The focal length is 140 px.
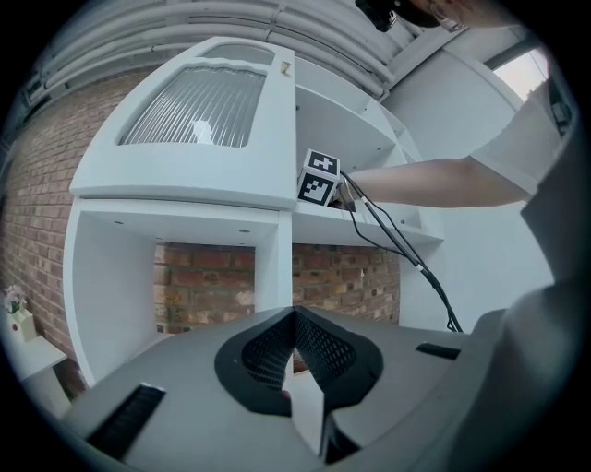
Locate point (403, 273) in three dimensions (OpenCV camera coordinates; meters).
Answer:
(0.561, 0.197, 0.613)

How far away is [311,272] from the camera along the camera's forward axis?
0.517 metres

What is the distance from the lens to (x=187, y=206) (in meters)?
0.119

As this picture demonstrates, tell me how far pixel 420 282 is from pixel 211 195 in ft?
2.742

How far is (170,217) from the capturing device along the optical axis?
0.381ft

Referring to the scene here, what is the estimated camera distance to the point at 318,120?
328mm

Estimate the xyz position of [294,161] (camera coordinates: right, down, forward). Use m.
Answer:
(-0.002, -0.089, 0.155)

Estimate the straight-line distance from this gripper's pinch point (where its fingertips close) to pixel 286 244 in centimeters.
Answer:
6.3

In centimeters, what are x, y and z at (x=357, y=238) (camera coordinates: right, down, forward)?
(16.9, 0.7, 36.1)

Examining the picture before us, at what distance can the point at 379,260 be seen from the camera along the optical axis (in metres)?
0.695

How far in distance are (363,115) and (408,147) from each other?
0.313 metres

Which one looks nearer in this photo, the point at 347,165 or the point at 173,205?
the point at 173,205

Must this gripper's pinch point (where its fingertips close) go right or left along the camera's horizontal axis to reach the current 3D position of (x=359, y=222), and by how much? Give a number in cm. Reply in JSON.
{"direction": "right", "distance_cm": 9.5}

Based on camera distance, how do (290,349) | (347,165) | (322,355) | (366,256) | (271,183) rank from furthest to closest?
(366,256), (347,165), (271,183), (290,349), (322,355)

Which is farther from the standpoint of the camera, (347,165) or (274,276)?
(347,165)

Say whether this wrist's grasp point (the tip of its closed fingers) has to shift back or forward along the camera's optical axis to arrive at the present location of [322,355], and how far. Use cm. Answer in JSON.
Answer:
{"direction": "back", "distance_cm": 4.1}

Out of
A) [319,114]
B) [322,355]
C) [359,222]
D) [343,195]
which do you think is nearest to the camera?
[322,355]

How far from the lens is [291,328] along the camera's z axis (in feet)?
0.321

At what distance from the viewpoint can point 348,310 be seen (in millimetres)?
560

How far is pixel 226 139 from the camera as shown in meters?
0.133

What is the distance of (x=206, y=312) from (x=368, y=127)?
29.81 inches

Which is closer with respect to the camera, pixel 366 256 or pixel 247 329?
pixel 247 329

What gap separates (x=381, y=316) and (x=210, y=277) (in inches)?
33.84

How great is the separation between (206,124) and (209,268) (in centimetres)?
38.0

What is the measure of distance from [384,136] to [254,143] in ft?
1.514

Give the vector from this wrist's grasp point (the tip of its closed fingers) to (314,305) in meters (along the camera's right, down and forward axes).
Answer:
(0.064, 0.214, 0.388)

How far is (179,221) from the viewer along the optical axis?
0.438 ft
